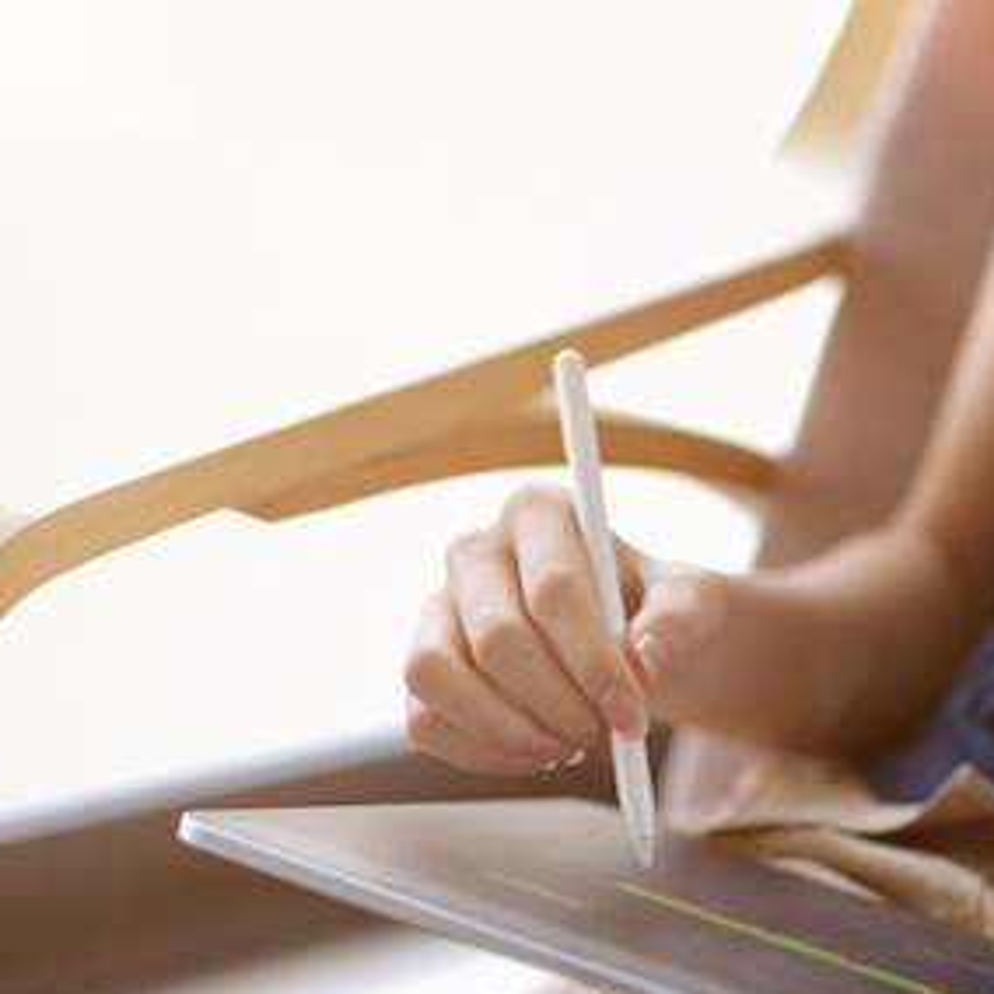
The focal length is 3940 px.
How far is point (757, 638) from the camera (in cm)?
119.1
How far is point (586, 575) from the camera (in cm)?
99.8
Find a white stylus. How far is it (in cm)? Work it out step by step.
Position in the image: (607, 582)
Opposite edges: (568, 348), (649, 862)
Apparent size = √((649 − 568)² + (862 − 348)²) = 520 px
Physical size ≈ 13.2 cm
Depth = focal length × physical size / apparent size = 3940 × 13.2 / 520 = 100.0 cm
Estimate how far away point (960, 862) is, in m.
1.121
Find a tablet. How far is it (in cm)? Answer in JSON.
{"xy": [789, 967], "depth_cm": 91.1}
